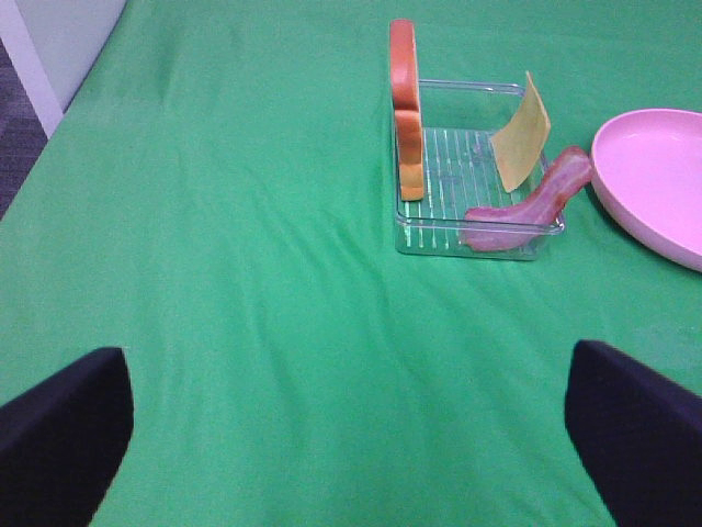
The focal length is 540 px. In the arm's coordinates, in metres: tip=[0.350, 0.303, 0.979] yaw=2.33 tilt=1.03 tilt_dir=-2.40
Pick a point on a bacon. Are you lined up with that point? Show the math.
Bacon: pixel (568, 175)
Going straight down, the gripper lands: below the picture
Offset right in the picture ≈ 0.183 m
Offset up in the picture ≈ 0.255 m
Picture right, in the arm's axes = (cos(yaw), sin(yaw)) = (cos(2.33), sin(2.33)) = (-0.688, 0.725)
Picture up, in the arm's axes = (-sin(yaw), cos(yaw)) = (-0.725, -0.688)
Move = offset right × picture right + offset up × picture up = 0.183 × (-0.688, 0.725) + 0.255 × (-0.725, -0.688) = (-0.311, -0.043) m
Target = tip + move = (0.350, 0.303) + (-0.311, -0.043) = (0.039, 0.260) m
Length of the move = √((-0.311)² + (-0.043)²) = 0.314 m
Lined up (within 0.02 m)? 0.314 ≥ 0.02, so no
